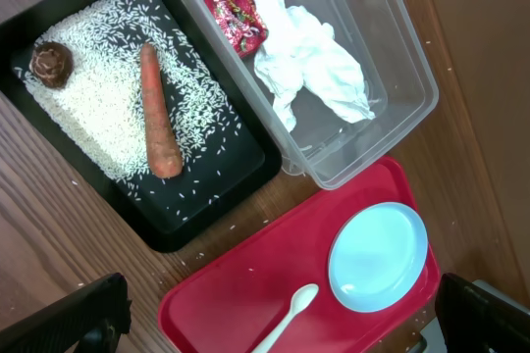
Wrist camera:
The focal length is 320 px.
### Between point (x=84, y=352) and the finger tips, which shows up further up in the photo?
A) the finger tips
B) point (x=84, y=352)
A)

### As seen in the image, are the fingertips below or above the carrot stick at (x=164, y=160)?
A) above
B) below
B)

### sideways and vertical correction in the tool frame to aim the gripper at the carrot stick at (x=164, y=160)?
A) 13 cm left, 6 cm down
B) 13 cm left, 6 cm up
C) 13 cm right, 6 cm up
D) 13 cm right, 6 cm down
A)

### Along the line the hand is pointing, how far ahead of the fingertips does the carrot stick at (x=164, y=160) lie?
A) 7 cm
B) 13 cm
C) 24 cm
C)

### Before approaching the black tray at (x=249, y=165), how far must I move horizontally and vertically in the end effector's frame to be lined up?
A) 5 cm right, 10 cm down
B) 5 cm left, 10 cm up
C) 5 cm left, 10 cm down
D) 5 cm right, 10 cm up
C)

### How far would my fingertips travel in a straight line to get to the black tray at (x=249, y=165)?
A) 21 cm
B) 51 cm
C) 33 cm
C)

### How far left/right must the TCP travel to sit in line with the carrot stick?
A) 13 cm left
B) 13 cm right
A)

